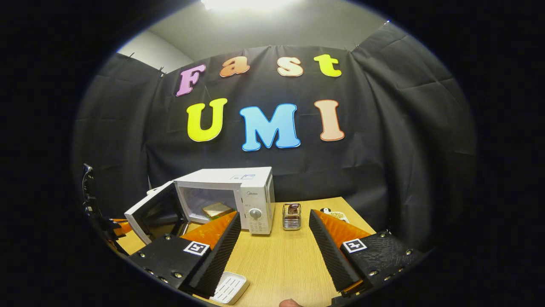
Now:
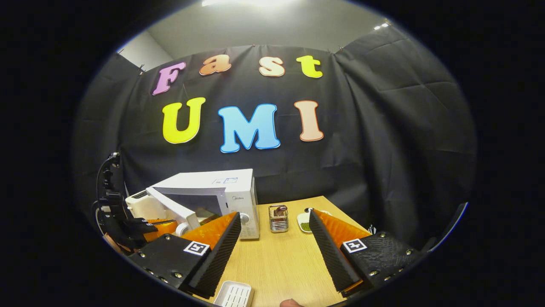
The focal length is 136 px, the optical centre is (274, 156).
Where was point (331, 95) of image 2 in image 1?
[351, 94]
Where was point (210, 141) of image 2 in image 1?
[232, 140]
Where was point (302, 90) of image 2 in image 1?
[322, 89]
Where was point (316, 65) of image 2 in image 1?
[334, 64]
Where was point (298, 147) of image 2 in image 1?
[318, 147]
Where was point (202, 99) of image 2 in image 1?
[224, 100]
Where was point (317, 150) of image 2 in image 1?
[338, 150]
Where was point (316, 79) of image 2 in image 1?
[335, 78]
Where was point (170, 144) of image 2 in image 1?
[194, 142]
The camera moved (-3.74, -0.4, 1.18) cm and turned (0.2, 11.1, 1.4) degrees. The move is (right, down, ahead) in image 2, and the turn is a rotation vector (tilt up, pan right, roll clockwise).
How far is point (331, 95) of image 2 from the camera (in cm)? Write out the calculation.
Match in image 1: (351, 94)
Lens distortion: too large to triangulate
Depth by eye ≈ 83.5 cm
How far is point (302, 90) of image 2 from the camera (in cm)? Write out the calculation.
Match in image 1: (322, 89)
Lens distortion: too large to triangulate
Depth by eye ≈ 81.4 cm
